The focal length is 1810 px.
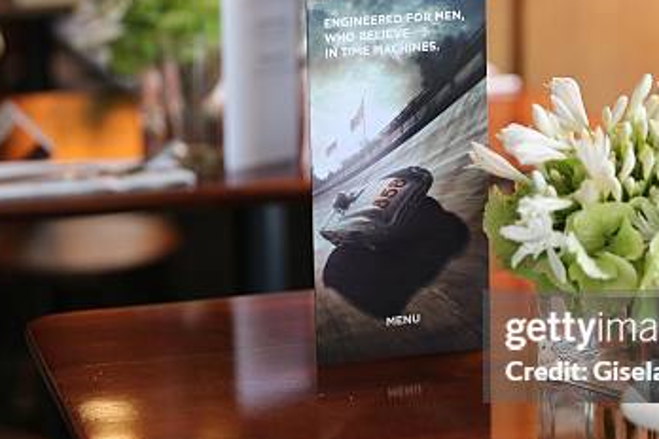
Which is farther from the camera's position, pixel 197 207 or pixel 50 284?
pixel 50 284

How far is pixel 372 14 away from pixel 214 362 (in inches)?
13.9

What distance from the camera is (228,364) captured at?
167 centimetres

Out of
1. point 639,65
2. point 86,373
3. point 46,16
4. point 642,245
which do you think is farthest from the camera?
point 46,16

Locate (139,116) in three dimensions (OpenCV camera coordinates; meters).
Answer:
(-0.33, -0.18, 3.13)

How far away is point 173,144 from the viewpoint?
9.08 feet

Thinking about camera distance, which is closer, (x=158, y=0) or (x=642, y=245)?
(x=642, y=245)

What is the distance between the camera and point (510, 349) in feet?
5.44

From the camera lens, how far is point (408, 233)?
1.63m

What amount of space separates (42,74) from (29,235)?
1.64 meters

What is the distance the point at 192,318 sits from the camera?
1818 mm

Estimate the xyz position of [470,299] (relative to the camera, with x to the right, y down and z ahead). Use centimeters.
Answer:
(13, 7, 168)

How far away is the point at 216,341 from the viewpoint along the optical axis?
1741mm

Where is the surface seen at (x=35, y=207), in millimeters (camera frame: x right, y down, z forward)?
(-404, -17, 2488)

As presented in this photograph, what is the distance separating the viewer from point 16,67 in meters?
6.82

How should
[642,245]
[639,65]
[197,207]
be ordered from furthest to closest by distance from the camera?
[639,65] → [197,207] → [642,245]

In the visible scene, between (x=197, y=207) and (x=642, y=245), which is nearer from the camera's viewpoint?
(x=642, y=245)

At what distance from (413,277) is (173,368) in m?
0.24

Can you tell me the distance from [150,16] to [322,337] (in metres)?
1.31

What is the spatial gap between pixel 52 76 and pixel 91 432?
14.0 feet

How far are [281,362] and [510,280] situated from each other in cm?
37

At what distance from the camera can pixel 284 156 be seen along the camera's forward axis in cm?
273

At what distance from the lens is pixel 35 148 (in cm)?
279
